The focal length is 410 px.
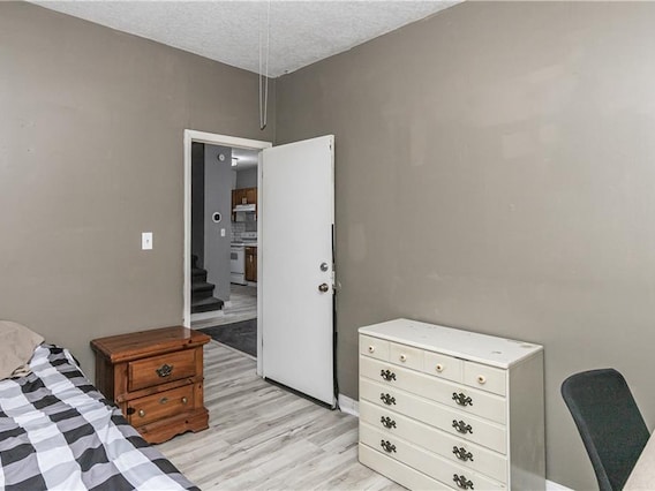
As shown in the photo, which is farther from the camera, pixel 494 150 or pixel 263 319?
pixel 263 319

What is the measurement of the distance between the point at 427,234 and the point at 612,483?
170 centimetres

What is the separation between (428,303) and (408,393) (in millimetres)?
657

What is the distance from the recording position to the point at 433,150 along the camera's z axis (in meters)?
2.69

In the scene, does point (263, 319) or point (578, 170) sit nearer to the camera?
point (578, 170)

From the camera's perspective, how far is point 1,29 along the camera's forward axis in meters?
2.40

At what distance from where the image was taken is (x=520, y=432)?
1.99 metres

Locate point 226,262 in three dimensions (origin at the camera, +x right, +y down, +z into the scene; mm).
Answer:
(-1738, 287, 6975)

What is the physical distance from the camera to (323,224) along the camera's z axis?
10.5ft

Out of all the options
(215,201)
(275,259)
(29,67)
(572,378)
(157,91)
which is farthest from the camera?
(215,201)

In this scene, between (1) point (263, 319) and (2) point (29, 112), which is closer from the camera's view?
(2) point (29, 112)

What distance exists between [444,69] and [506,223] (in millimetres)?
1061

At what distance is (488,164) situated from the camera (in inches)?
95.8

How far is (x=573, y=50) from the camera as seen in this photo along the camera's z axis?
2.11m

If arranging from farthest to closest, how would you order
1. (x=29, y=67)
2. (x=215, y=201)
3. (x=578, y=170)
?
(x=215, y=201), (x=29, y=67), (x=578, y=170)

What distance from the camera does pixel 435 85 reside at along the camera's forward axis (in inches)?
105

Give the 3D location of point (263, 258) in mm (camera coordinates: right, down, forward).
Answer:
(-594, 122, 3767)

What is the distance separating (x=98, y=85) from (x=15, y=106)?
530 mm

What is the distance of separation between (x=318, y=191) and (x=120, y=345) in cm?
178

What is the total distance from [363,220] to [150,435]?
6.74 ft

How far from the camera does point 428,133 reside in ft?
8.90

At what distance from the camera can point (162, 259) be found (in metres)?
3.11

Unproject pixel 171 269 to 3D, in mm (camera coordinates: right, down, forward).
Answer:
(-1225, 185, 3165)
